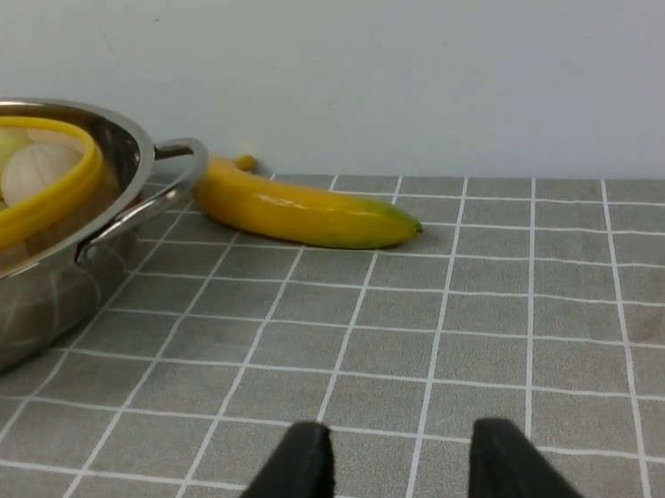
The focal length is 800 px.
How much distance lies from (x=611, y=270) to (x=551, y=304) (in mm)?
53

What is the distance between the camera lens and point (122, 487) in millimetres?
347

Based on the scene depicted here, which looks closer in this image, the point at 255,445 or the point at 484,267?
the point at 255,445

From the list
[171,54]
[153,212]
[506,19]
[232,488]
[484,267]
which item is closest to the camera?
[232,488]

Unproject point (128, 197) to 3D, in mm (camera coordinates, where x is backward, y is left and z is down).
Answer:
(-422, 106, -27)

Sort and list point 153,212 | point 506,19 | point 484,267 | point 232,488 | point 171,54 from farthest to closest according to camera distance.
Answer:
point 171,54, point 506,19, point 484,267, point 153,212, point 232,488

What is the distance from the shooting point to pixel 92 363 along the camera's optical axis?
16.72 inches

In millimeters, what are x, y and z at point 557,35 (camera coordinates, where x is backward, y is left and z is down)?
(-531, -150, -142)

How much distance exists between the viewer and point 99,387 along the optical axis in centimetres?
40.8

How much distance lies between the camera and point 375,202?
503mm

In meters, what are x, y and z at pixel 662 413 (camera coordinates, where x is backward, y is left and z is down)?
(-0.360, -0.152, 0.076)

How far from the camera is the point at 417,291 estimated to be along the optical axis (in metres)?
0.462

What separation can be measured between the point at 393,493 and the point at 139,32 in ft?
1.310

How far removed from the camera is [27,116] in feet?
1.775

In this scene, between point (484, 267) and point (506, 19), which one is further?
point (506, 19)

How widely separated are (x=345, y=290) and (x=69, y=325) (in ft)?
0.502

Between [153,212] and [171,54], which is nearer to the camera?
[153,212]

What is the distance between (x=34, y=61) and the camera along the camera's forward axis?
2.024ft

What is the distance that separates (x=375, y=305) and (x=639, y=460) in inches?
6.65

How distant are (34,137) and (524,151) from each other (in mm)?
333

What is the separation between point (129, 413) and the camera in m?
0.388

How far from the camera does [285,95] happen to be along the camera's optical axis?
59.3 centimetres

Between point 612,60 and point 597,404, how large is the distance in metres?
0.267
